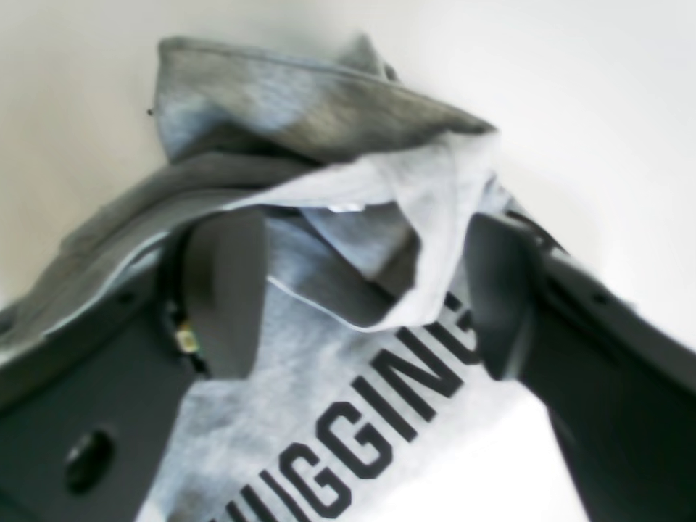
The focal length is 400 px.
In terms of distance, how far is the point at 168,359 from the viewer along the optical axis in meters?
0.08

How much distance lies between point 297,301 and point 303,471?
71 millimetres

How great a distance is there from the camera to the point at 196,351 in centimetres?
8.6

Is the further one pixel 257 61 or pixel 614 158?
pixel 614 158

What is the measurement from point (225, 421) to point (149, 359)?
0.11m

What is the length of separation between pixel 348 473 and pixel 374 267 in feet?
0.28

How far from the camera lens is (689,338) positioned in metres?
0.19

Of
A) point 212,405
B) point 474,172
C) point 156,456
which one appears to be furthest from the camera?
point 212,405

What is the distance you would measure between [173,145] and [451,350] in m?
0.14

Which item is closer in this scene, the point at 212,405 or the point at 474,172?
the point at 474,172

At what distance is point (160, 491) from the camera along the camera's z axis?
0.614 feet

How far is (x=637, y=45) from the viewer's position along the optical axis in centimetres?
18.5

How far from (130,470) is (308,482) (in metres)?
0.11

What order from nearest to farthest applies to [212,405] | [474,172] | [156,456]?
[156,456] → [474,172] → [212,405]

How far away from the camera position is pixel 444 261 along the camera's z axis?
0.455 feet

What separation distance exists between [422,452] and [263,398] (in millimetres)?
69

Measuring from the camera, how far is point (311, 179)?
130 millimetres

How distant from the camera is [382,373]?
0.538 ft

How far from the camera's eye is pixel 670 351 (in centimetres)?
5.9

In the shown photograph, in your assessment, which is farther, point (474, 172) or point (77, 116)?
point (77, 116)

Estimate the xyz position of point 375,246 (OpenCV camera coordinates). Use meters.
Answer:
(0.011, -0.006, 0.156)

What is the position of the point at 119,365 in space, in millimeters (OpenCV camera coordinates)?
(-39, 18, 70)

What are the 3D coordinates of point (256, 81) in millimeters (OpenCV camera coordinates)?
(-30, -59, 132)
